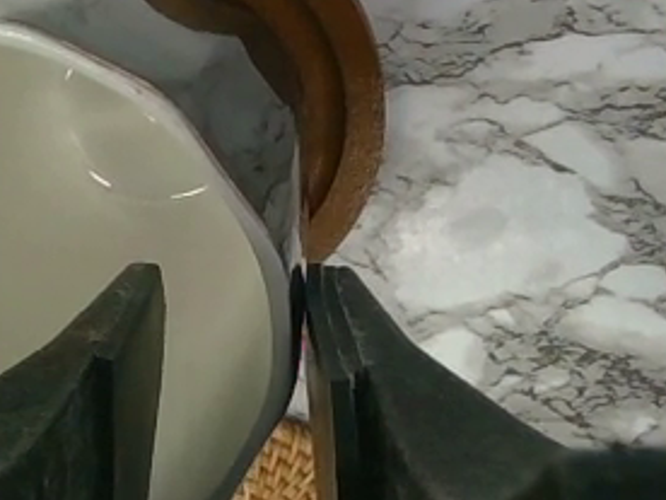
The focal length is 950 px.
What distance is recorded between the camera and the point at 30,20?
0.384ft

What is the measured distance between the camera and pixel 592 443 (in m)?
0.270

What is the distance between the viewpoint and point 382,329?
0.113 metres

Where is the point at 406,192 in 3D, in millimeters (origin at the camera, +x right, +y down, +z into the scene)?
(18, -15, 242)

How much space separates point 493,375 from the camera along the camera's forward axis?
26.3cm

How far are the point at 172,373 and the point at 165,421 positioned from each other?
0.012 meters

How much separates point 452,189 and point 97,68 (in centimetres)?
14.1

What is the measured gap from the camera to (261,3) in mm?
214

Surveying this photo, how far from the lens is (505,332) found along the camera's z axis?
257 millimetres

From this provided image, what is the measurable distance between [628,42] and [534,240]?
54 mm

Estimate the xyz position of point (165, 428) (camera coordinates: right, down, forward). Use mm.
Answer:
(-27, 28, 154)

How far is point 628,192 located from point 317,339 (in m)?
0.144

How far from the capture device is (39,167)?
20.2 centimetres

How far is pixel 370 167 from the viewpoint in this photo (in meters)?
0.229

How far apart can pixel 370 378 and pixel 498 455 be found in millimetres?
22

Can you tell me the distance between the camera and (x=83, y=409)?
0.090 meters

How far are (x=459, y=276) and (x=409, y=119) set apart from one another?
0.044 metres

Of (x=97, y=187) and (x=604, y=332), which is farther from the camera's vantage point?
(x=604, y=332)

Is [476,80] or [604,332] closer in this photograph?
[476,80]

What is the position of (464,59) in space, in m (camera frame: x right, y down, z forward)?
(0.031, -0.046, 0.227)
